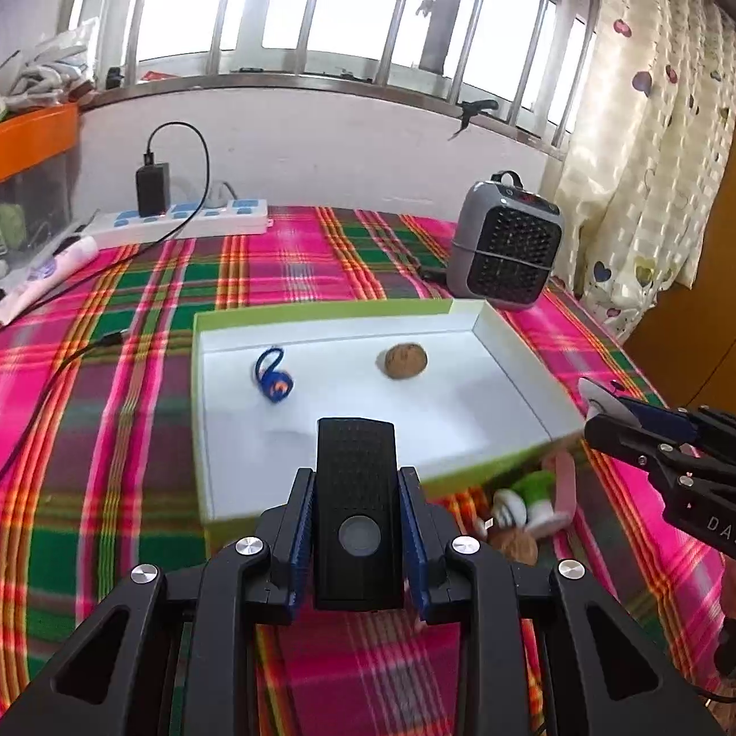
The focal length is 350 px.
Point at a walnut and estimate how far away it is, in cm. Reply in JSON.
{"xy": [405, 359], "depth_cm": 23.8}
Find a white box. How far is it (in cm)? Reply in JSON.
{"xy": [504, 350], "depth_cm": 28.0}
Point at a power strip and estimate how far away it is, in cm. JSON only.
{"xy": [179, 215], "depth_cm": 35.9}
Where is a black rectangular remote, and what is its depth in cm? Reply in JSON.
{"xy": [355, 458], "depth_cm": 11.5}
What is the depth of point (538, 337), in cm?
33.8
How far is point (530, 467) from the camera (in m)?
0.204
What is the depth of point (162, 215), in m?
0.358
